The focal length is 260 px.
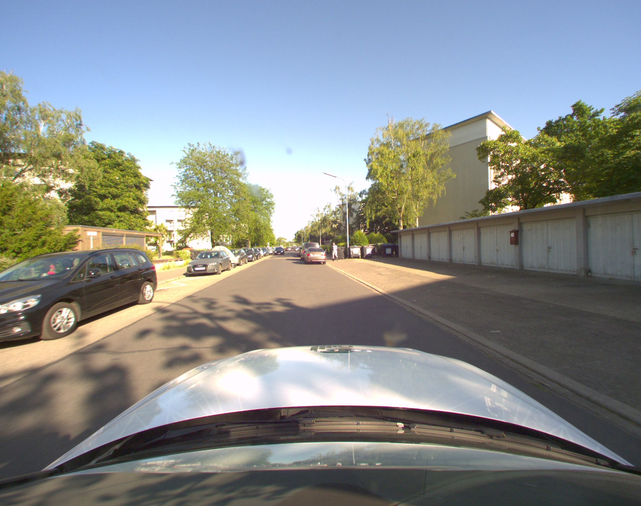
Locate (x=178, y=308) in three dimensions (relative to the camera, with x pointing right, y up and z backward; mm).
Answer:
(-3795, -1451, -7171)

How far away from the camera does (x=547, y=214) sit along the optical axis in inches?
433

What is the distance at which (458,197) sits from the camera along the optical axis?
33030 millimetres

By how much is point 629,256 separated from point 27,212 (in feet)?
89.6

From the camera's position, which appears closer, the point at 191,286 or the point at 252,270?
the point at 191,286

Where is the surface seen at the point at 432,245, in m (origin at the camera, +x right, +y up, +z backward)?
(8.92, 0.59, -20.53)

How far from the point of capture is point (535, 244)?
1174 cm

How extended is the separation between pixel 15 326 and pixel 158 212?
7758cm

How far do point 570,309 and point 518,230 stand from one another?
8.53m

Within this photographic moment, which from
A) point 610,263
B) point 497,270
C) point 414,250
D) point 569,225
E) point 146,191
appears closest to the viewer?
point 610,263

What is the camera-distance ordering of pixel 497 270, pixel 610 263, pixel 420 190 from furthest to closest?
1. pixel 420 190
2. pixel 497 270
3. pixel 610 263

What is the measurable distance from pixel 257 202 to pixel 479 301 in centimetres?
7892

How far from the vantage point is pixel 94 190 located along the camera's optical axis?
1111 inches

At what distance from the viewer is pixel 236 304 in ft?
23.5

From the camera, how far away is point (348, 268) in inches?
694

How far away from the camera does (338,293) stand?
28.3 ft

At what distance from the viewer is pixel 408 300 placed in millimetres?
7327

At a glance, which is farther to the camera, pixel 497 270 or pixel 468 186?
pixel 468 186

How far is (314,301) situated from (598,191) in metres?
19.6

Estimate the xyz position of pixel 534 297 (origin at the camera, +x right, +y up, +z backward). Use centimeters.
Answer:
(548, -113, -657)

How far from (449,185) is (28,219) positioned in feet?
128

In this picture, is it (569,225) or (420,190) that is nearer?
(569,225)

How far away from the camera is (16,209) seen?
1531 centimetres
